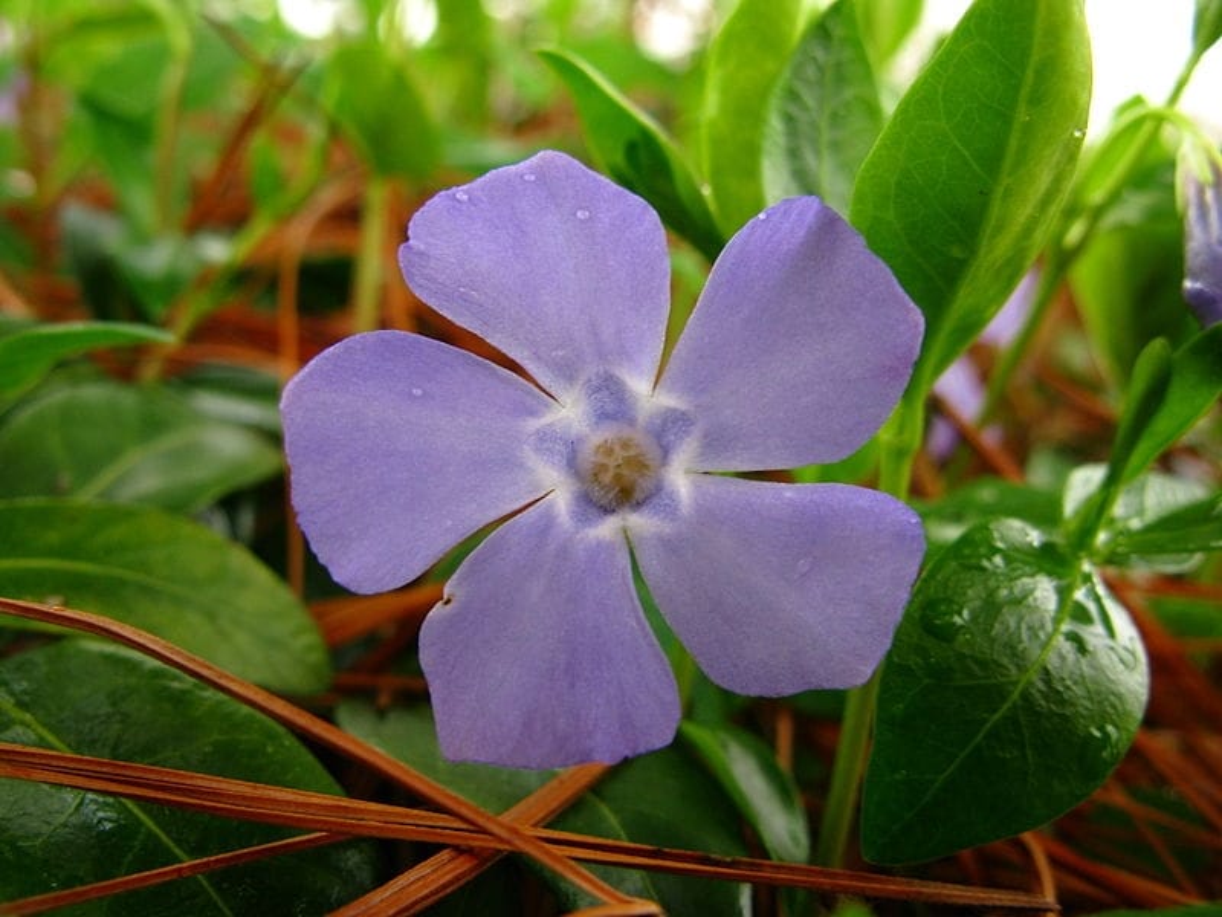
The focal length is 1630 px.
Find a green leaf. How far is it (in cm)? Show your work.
Location: (999, 697)
Edges: (905, 862), (1073, 560)
Span in pixels = √((1073 − 905)² + (862 − 560)²) = 346 px
Actual span ≈ 1.7 cm
Distance from the camera = focal length × actual span / span in pixels = 1630 × 1.7 / 346 = 8.0 cm
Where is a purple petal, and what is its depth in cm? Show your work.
Location: (784, 580)
Edges: (643, 573), (909, 583)
Span in pixels = √((909 − 643)² + (583 − 573)²) = 266 px
Actual span ≈ 1.2 cm
Distance from the camera = focal length × actual span / span in pixels = 1630 × 1.2 / 266 = 7.4 cm
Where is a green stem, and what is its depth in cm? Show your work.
Location: (865, 694)
Edges: (828, 864), (915, 378)
Span in pixels = √((915 − 828)² + (864 − 378)²) = 494 px
Actual span ≈ 2.6 cm
Distance from the camera = focal length × actual span / span in pixels = 1630 × 2.6 / 494 = 8.6 cm
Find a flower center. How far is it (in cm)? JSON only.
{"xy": [619, 466], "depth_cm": 8.2}
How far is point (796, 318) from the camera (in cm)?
7.3
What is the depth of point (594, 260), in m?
0.075
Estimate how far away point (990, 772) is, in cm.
7.7
